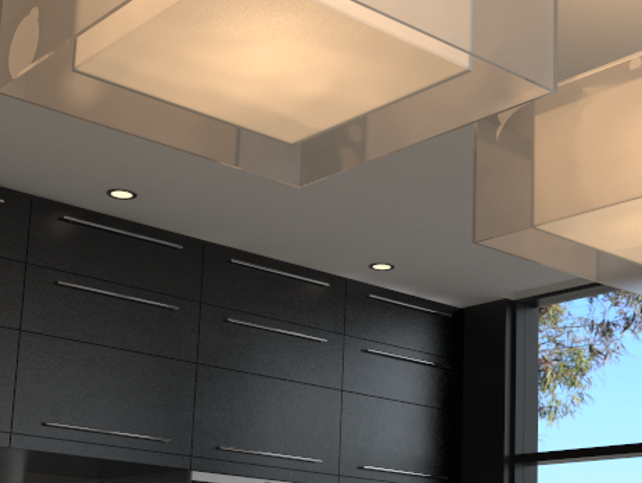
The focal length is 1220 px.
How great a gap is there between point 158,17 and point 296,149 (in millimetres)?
535

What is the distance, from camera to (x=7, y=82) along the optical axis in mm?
1689

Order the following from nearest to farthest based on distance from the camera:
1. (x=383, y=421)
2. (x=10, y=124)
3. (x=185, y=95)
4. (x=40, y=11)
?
1. (x=40, y=11)
2. (x=185, y=95)
3. (x=10, y=124)
4. (x=383, y=421)

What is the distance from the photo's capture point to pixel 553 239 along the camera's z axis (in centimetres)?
244

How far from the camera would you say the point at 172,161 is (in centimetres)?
394

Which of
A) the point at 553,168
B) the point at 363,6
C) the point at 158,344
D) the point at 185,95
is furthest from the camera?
the point at 158,344

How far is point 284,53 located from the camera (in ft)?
5.36

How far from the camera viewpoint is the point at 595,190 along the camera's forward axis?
2.09m

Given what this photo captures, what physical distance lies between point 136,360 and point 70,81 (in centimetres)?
271

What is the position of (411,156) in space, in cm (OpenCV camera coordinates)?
(28, -26, 380)

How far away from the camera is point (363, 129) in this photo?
1.94m

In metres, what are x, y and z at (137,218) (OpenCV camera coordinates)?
(-0.67, -0.08, 4.52)

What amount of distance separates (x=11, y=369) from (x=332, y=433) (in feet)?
4.61

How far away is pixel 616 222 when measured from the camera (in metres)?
2.24

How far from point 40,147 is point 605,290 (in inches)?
96.2

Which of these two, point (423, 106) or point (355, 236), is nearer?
point (423, 106)

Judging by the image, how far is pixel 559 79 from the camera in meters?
3.24

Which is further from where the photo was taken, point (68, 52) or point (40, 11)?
point (68, 52)

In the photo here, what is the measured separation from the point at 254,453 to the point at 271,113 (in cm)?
298

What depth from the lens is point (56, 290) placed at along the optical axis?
14.0ft

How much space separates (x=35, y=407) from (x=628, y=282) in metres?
2.28

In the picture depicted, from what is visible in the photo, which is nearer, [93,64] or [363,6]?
[363,6]

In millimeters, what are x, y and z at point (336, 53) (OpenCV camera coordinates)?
(20, -242, 1627)
